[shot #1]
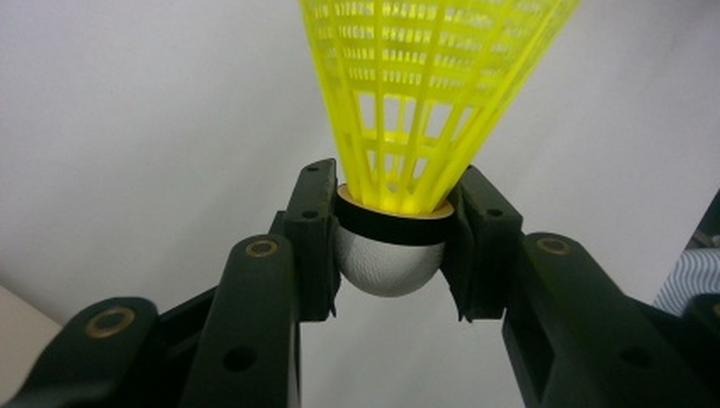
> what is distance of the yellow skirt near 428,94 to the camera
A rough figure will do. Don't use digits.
Seventy-three millimetres
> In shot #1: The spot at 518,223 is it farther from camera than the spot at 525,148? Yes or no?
No
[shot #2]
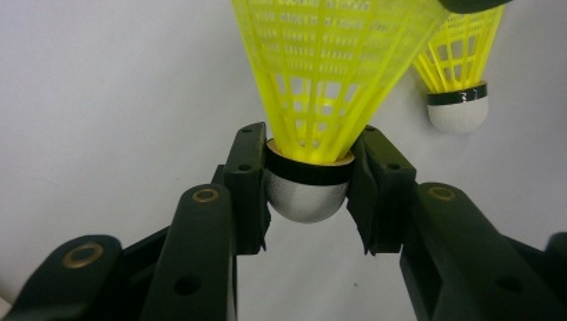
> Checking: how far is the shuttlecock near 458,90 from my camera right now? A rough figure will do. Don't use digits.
One hundred thirty-nine millimetres
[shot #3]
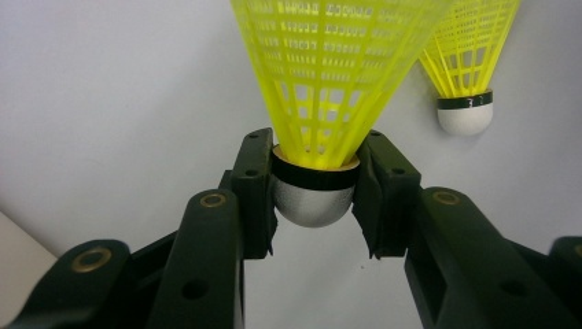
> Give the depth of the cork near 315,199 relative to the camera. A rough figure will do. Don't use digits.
Eighty millimetres
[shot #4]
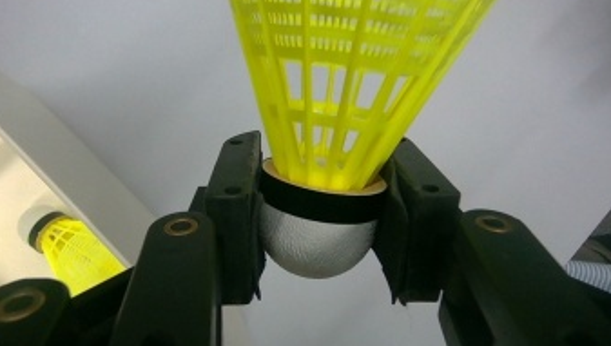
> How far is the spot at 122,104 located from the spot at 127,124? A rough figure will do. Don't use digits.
Fifteen millimetres
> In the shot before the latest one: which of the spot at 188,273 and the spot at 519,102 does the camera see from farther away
The spot at 519,102
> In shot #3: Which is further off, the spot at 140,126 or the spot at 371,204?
The spot at 140,126
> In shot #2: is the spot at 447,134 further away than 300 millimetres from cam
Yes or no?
No
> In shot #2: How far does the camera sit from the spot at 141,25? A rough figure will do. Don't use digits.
One hundred sixty-nine millimetres
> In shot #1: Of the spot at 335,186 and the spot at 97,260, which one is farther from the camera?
The spot at 97,260
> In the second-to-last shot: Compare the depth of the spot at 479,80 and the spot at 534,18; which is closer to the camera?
The spot at 479,80
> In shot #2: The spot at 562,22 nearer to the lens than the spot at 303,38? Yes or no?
No
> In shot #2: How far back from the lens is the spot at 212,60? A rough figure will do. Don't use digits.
One hundred sixty-eight millimetres
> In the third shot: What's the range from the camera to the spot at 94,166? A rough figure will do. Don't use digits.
One hundred eighty-three millimetres
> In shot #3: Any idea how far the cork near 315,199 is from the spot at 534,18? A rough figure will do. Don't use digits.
Two hundred one millimetres
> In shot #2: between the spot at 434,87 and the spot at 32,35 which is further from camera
The spot at 32,35
